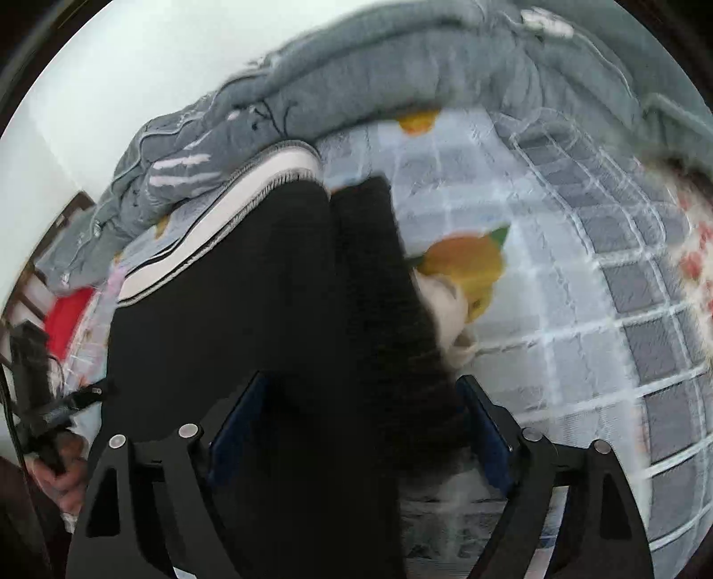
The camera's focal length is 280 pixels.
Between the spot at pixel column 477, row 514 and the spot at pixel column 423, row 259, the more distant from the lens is the spot at pixel column 423, row 259.
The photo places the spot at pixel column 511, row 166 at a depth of 19.3 centimeters.
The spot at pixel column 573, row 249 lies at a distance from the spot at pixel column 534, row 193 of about 6.3 centimeters.
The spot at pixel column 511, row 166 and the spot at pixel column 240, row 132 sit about 31.9 centimeters from each other.
